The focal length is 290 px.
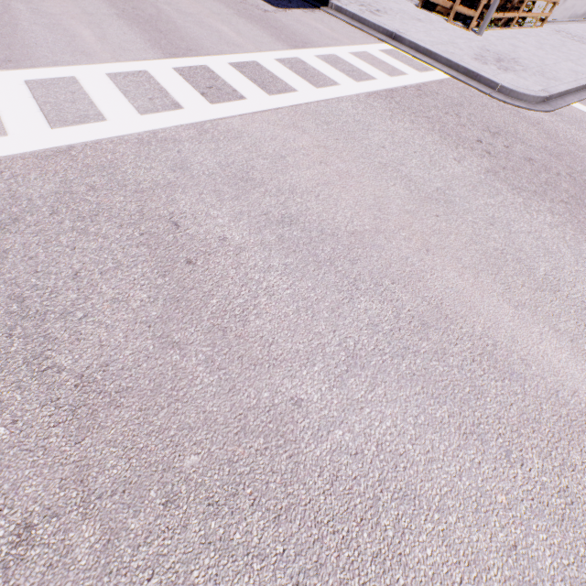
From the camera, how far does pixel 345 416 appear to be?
2.78 m

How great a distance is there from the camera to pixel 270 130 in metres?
5.67

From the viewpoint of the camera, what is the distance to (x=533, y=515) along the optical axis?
8.29 feet

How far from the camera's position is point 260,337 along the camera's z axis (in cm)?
312

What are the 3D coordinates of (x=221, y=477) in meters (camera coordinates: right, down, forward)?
(-0.58, 1.49, 2.36)

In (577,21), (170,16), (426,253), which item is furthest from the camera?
(577,21)

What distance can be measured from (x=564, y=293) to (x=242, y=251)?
4.61 meters

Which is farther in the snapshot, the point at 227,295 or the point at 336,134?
the point at 336,134

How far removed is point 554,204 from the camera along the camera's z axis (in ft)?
18.4

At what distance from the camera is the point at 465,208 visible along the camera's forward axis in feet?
16.7

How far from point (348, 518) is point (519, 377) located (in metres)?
2.47

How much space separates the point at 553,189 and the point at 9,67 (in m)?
11.0

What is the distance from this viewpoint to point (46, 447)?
231cm

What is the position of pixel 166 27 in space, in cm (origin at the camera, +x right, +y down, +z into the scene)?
(-351, -735, 810)

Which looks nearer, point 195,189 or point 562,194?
point 195,189

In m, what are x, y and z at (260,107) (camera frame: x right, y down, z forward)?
(-0.68, -3.90, 6.16)

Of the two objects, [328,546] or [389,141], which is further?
[389,141]

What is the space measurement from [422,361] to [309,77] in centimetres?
766

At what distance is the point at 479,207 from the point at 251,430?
5.25 meters

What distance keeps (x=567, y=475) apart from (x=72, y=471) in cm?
432

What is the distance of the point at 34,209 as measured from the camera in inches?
145

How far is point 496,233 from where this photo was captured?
4812mm

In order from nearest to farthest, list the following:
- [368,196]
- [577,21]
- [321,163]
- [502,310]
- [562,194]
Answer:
[502,310] < [368,196] < [321,163] < [562,194] < [577,21]
